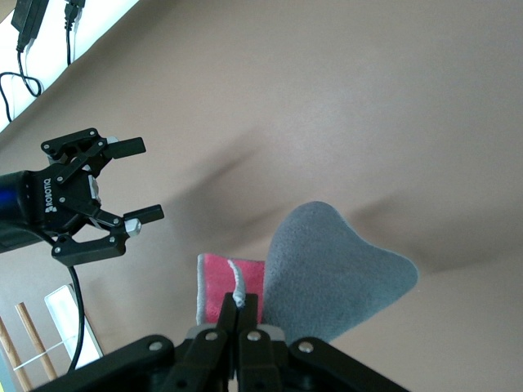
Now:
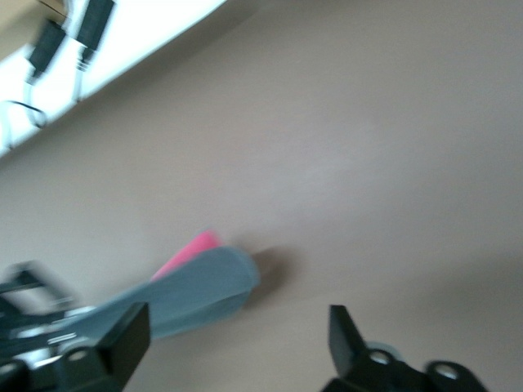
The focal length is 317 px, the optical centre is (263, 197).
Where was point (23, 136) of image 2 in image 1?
[20, 107]
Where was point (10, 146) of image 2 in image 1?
[9, 118]
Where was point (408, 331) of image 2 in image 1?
[422, 256]
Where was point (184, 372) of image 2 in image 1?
hidden
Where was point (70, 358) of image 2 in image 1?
on the gripper
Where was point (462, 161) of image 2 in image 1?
[472, 77]
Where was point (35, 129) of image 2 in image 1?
[31, 98]
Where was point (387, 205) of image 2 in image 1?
[395, 132]
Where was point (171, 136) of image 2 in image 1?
[169, 88]
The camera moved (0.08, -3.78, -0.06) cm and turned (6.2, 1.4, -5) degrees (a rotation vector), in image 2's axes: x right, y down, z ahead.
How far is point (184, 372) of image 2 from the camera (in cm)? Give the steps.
Same point in image 1: hidden, so can't triangulate
Estimated depth ~ 57.6 cm
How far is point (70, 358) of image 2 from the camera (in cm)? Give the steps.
Same point in image 1: it moves with the camera, so can't triangulate
Estimated depth ~ 10.3 cm
